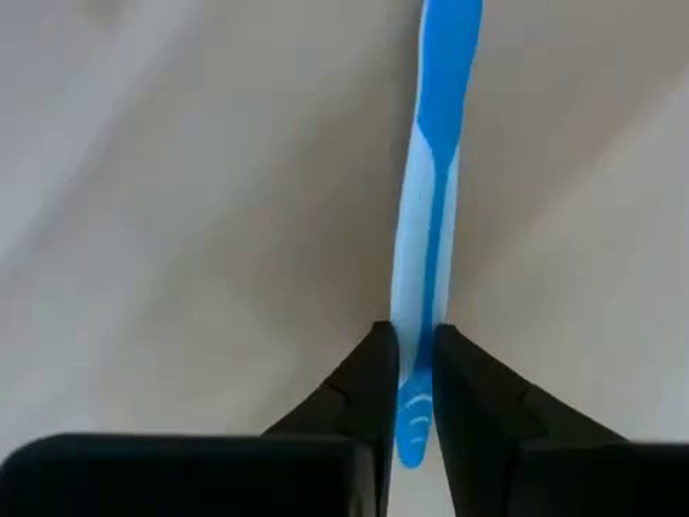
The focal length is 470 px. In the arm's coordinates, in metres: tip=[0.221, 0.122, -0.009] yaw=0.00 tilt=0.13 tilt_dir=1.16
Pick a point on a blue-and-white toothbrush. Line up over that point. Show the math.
Blue-and-white toothbrush: pixel (441, 72)
Spot straight below the gripper: (409, 340)
Offset right in the image ≈ 0.005 m
Offset up in the image ≈ 0.059 m
Image right, in the arm's axes = (cos(yaw), sin(yaw)) = (cos(0.00), sin(0.00)) = (1.000, 0.000)
Image up, in the arm's axes = (-sin(yaw), cos(yaw)) = (0.000, 1.000)
Move = offset right × image right + offset up × image up = 0.005 × (1.000, 0.000) + 0.059 × (0.000, 1.000) = (0.005, 0.059) m
Target = tip + move = (0.221, 0.122) + (0.005, 0.059) = (0.226, 0.181) m
Length of the move = √(0.005² + 0.059²) = 0.059 m
Already lined up (within 0.02 m)? 0.059 ≥ 0.02, so no
